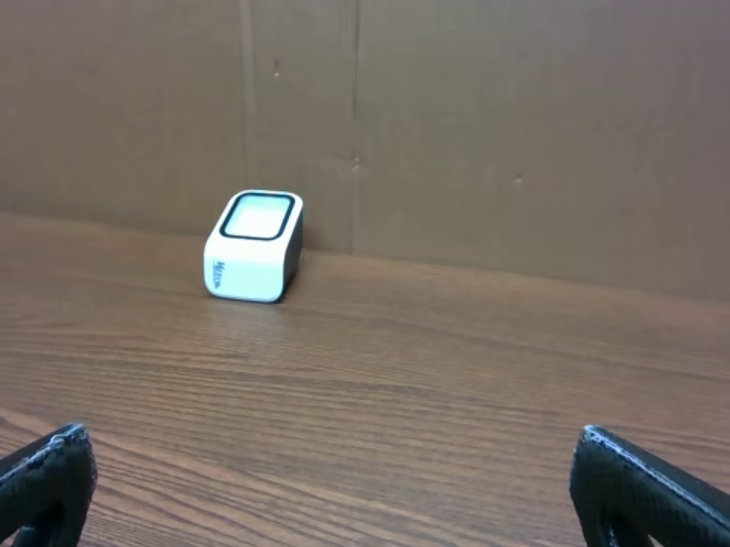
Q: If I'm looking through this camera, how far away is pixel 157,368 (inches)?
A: Approx. 16.4 in
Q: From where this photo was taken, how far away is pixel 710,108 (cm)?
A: Approx. 51.0 cm
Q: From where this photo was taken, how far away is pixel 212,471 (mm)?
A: Approx. 319 mm
